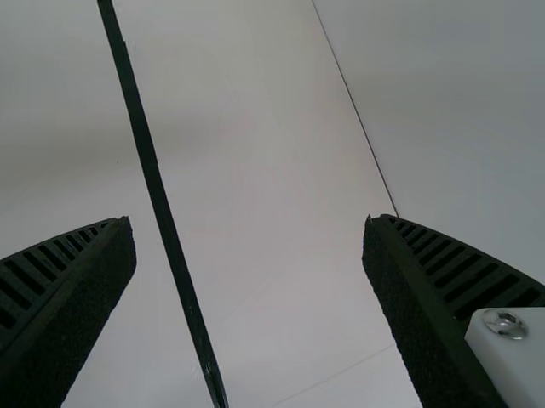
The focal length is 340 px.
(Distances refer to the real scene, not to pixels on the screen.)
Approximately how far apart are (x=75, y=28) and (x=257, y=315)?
433 mm

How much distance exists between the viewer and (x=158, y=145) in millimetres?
419

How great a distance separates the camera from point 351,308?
0.43m

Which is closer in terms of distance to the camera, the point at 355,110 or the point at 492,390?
the point at 492,390

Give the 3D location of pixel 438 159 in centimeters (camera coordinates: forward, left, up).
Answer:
(40.7, -20.2, 5.4)

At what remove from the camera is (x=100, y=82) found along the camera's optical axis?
0.42m

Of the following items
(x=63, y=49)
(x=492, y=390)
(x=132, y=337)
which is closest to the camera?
(x=492, y=390)

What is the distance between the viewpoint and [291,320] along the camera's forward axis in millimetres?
410

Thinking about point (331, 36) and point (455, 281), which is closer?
point (455, 281)

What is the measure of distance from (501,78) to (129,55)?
0.43 m

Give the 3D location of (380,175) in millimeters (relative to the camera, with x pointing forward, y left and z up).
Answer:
(498, -159, 42)

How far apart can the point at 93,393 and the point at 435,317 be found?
15.15 inches

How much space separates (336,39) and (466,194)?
0.31 meters

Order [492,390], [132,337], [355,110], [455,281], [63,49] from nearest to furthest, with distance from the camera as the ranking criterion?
[492,390]
[455,281]
[132,337]
[63,49]
[355,110]

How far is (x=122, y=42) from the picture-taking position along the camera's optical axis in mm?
440

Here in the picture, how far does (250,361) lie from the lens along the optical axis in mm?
385

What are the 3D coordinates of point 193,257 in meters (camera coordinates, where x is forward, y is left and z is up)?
(0.397, 0.094, -0.064)

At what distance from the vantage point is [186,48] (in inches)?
18.26

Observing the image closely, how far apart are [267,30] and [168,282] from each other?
0.40 meters

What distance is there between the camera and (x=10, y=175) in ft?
1.20

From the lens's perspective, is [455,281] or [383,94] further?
[383,94]

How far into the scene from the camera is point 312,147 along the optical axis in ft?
1.57

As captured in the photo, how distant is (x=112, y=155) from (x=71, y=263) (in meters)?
0.35
